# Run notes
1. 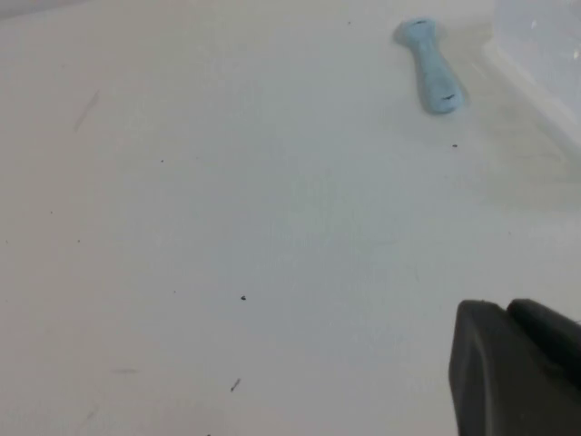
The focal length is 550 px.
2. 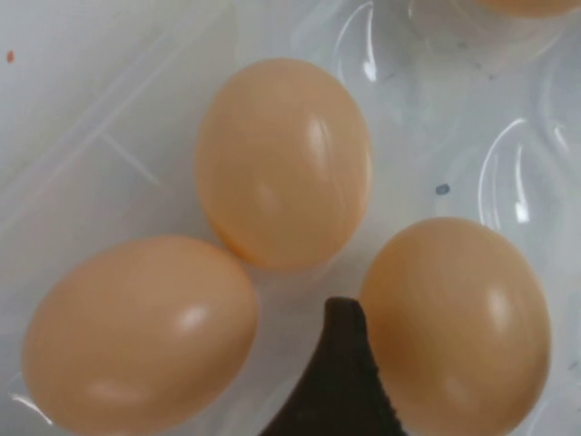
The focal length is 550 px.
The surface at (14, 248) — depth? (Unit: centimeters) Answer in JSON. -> {"result_cm": 17.4}
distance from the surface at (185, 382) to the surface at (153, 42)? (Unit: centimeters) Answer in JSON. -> {"result_cm": 11.5}
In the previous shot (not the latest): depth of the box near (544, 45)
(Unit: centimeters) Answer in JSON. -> {"result_cm": 42.3}
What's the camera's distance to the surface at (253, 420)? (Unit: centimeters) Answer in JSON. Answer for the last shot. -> {"result_cm": 16.5}
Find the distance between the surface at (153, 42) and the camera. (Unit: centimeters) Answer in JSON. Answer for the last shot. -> {"result_cm": 18.5}
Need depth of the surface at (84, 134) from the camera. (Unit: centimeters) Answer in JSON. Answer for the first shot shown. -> {"result_cm": 46.1}
